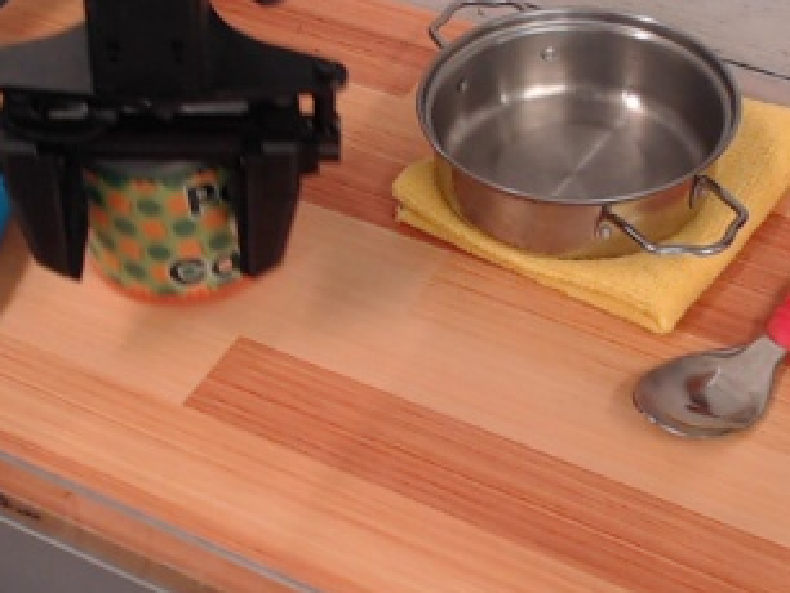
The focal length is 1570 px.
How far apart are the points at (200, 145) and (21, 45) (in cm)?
5.4
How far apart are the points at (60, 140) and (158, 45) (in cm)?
4.6
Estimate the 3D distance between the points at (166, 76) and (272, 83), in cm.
2.8
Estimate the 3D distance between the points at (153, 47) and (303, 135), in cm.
5.2
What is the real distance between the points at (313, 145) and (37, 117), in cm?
7.5
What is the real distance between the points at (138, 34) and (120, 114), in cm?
3.9
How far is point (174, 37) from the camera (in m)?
0.400
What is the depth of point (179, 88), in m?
0.411
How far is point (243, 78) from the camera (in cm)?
41.9
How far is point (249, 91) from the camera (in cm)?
41.7
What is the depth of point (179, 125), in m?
0.431
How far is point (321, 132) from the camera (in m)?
0.435
